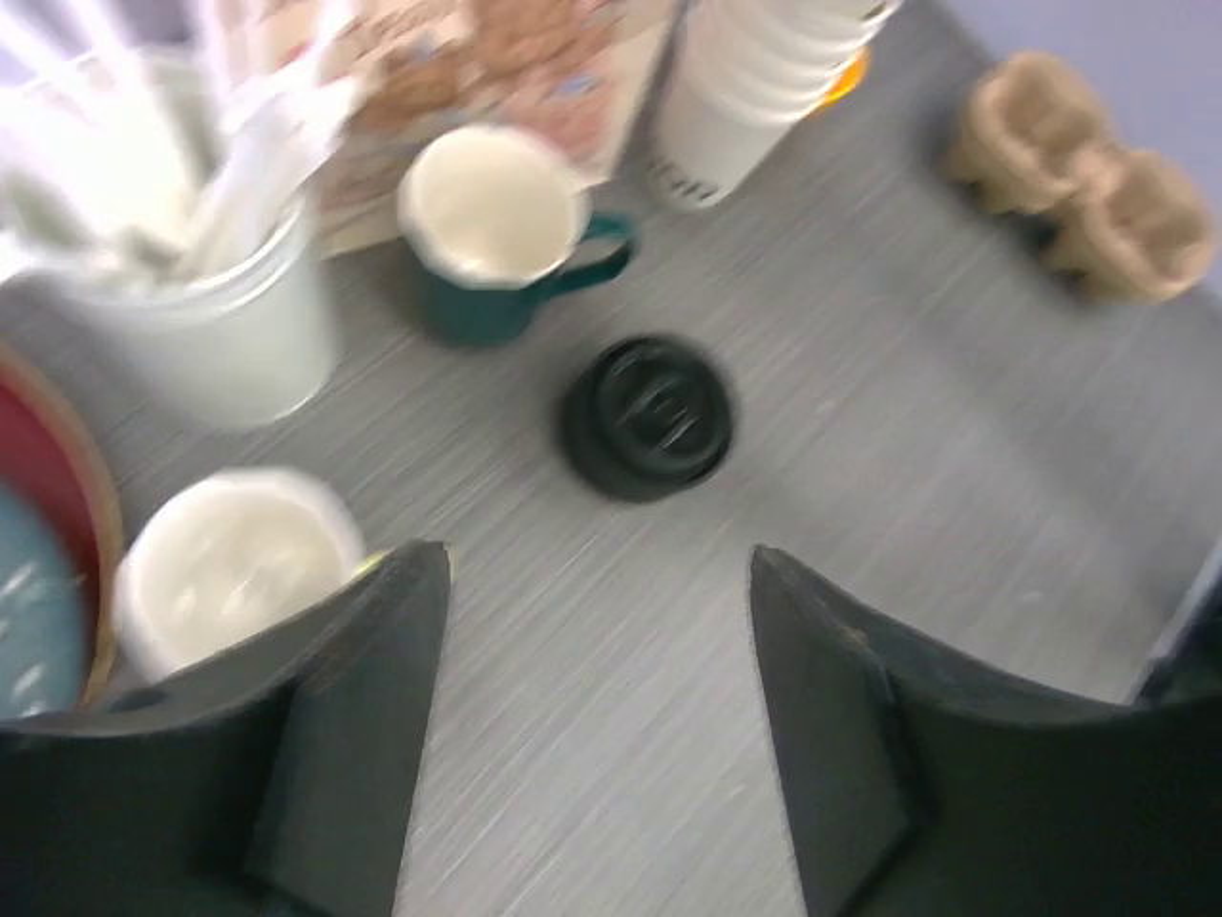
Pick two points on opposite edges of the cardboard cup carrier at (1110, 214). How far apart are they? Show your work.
True size ≈ 21.4 cm
Opposite edges: (974, 88), (1188, 287)
Size in pixels = √((1188 − 974)² + (287 − 88)²) = 292 px
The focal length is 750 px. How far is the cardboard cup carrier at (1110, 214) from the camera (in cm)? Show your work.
Distance = focal length × true size / size in pixels = 750 × 21.4 / 292 = 55.0 cm
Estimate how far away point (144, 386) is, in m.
0.392
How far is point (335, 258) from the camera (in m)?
0.439
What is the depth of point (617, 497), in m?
0.433
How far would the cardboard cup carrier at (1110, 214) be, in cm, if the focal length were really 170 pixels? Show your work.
Distance = focal length × true size / size in pixels = 170 × 21.4 / 292 = 12.5 cm
